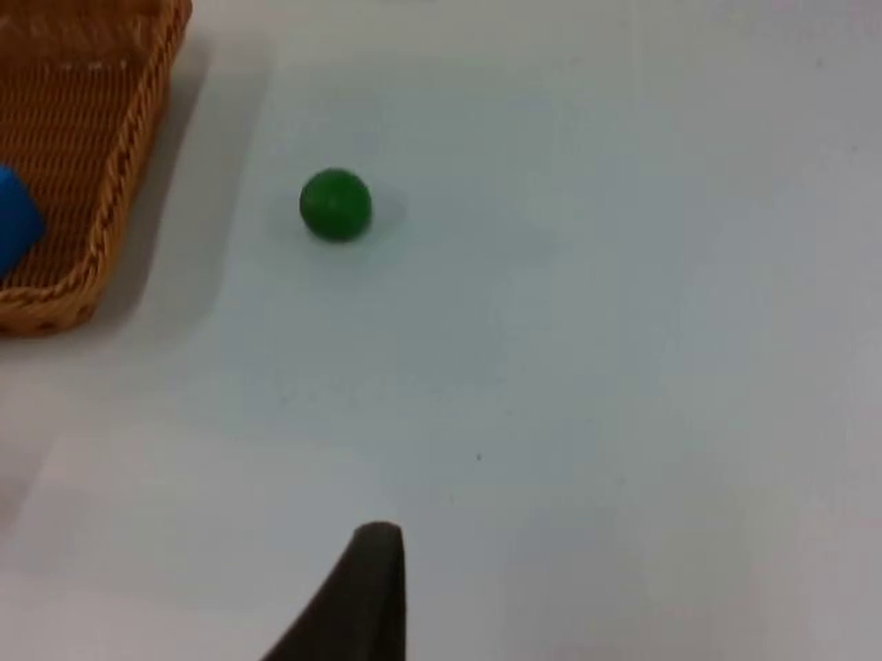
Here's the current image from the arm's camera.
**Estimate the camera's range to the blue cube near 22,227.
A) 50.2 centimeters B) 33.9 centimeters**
A

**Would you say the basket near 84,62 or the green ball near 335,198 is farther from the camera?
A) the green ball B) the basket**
B

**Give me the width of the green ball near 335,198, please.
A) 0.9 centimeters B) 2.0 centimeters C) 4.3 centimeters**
C

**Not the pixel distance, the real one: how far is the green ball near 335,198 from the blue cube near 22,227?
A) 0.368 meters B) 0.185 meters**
B

